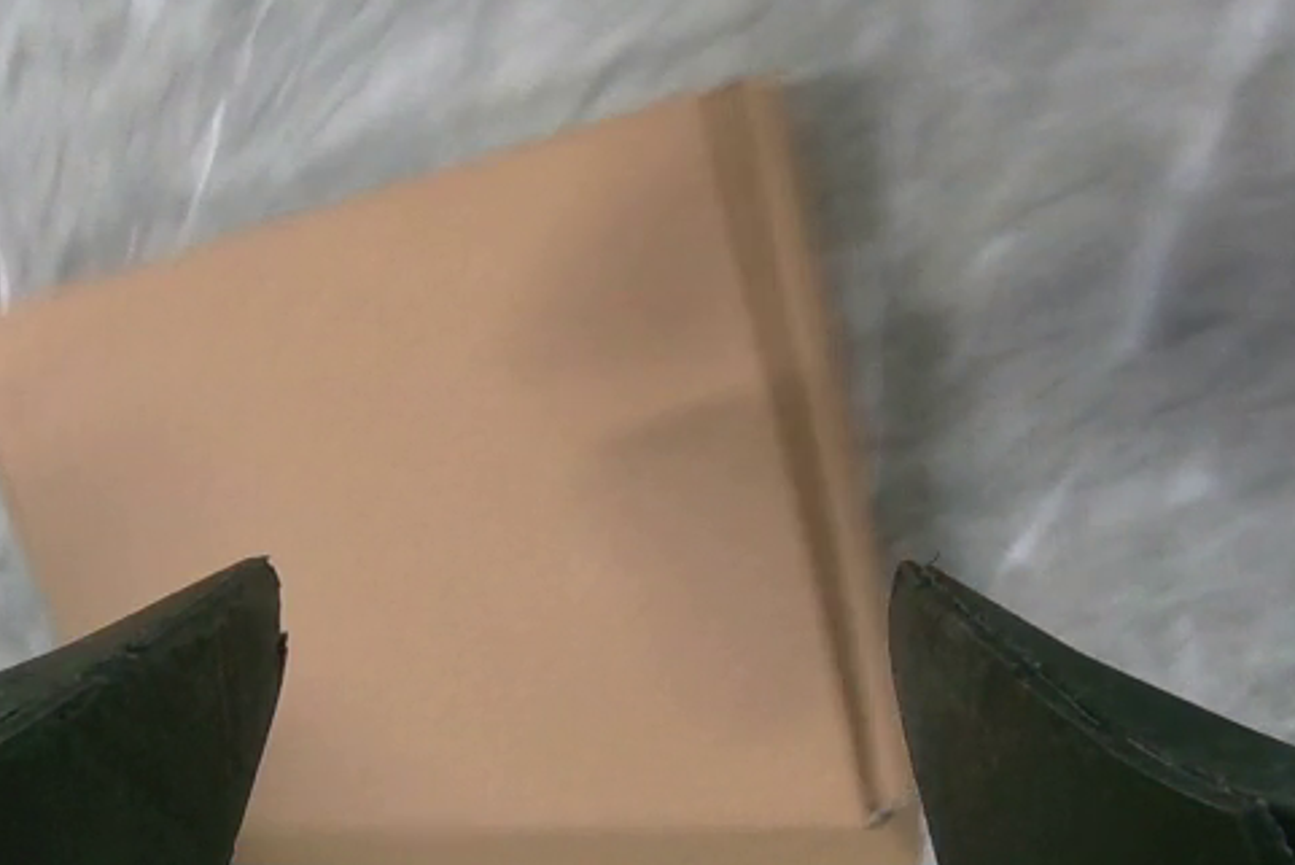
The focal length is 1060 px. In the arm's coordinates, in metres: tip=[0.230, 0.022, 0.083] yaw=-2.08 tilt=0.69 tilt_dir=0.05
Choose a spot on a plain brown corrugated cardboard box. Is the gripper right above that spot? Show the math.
Plain brown corrugated cardboard box: at (512, 402)
Spot straight below the gripper: (686, 499)
Error right in the image ≈ -0.033 m
Error up in the image ≈ 0.014 m
Image right, in the arm's axes = (cos(yaw), sin(yaw)) = (cos(-2.08), sin(-2.08)) = (-0.487, -0.873)
Image up, in the arm's axes = (-sin(yaw), cos(yaw)) = (0.873, -0.487)
Move = error right · image right + error up · image up = -0.033 · (-0.487, -0.873) + 0.014 · (0.873, -0.487) = (0.028, 0.022) m
New position = tip + move = (0.230, 0.022) + (0.028, 0.022) = (0.258, 0.044) m
Length of the move = √(0.028² + 0.022²) = 0.036 m
Lined up (within 0.02 m)? 0.036 ≥ 0.02, so no
